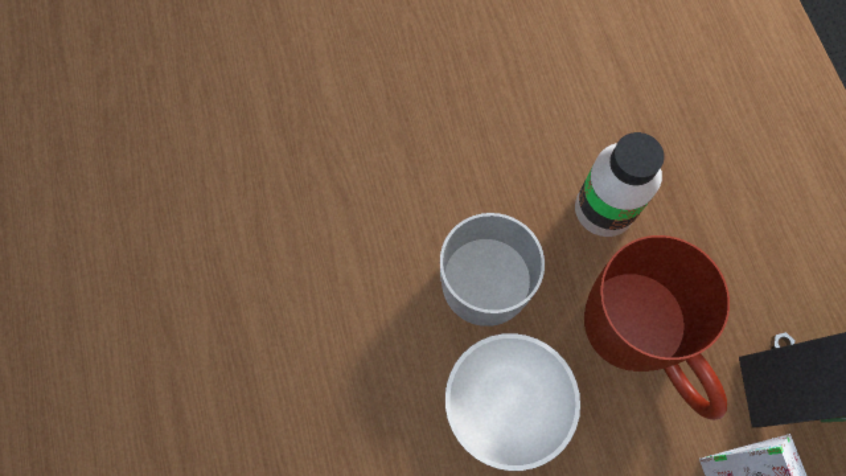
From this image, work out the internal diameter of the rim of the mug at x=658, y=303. 2.9in
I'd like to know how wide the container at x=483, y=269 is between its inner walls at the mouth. 2.5in
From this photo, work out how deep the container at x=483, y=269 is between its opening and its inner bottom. 1.6in
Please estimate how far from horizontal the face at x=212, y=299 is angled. 0 deg
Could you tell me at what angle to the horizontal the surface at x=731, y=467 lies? 90 deg
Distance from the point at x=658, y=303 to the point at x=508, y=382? 4.6in
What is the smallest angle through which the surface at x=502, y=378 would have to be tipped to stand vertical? 90 deg
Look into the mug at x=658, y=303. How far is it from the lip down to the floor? 2.6in
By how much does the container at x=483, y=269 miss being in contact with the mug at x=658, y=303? 1.3in
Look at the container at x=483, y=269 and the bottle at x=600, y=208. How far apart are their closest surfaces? 1.9in
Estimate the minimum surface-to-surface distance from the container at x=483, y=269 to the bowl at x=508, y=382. 0.3in
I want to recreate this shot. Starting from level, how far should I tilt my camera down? 71 deg
